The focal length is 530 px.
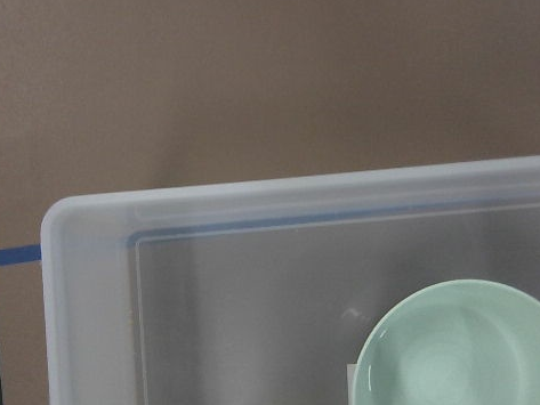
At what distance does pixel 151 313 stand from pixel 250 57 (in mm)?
168

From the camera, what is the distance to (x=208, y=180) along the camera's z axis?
32.4cm

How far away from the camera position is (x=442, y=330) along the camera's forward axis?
316 millimetres

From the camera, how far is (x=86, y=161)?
0.32 m

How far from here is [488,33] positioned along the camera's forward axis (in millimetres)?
333

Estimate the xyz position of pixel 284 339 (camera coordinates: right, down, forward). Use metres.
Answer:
(0.009, 0.081, 0.316)

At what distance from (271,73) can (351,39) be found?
0.177 ft

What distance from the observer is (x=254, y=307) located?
12.51 inches

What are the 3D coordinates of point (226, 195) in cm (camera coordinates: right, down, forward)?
(-1.9, -0.3, 22.6)

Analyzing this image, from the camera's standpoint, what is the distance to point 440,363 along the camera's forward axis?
1.033ft

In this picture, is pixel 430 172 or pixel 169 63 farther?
pixel 169 63

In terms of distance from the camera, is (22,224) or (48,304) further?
(22,224)

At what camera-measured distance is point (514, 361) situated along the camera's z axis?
31.5 cm

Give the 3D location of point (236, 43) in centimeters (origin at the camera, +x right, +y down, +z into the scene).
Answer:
(-2.1, -9.9, 33.1)

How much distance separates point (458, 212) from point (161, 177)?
180 millimetres

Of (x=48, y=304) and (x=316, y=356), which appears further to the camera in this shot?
(x=316, y=356)

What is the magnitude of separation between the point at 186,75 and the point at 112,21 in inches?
2.35

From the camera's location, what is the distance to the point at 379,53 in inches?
13.04

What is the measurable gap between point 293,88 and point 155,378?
0.638ft

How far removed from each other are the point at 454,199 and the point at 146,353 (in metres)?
0.20

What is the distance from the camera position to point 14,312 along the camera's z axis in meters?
0.32
